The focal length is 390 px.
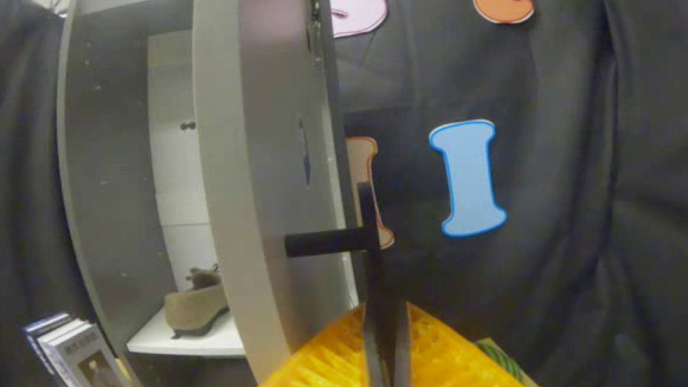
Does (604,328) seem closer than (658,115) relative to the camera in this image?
No

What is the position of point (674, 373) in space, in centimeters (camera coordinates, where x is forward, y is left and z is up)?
(61.9, -80.8, -58.5)

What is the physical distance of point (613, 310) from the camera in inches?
34.63

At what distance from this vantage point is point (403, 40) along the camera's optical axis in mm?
901

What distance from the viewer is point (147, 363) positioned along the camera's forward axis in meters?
0.521

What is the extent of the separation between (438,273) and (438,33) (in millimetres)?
710

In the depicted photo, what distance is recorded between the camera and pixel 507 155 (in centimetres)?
89.1

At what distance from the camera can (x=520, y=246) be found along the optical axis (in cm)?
92.0

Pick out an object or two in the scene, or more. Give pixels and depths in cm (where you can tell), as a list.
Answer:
- white shelf (185, 342): 49.7 cm
- grey shoe cabinet (105, 181): 53.7 cm
- black bar handle (348, 242)

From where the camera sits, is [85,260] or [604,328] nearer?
[85,260]

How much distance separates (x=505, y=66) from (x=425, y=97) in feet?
0.732

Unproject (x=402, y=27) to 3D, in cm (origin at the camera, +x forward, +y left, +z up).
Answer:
(89.7, -14.0, 48.3)

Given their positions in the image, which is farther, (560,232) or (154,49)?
(560,232)

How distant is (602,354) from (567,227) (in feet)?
1.749

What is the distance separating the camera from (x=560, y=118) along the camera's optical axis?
83.6cm

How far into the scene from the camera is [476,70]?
869 millimetres

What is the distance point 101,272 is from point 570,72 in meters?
1.085

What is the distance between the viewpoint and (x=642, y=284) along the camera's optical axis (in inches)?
29.58
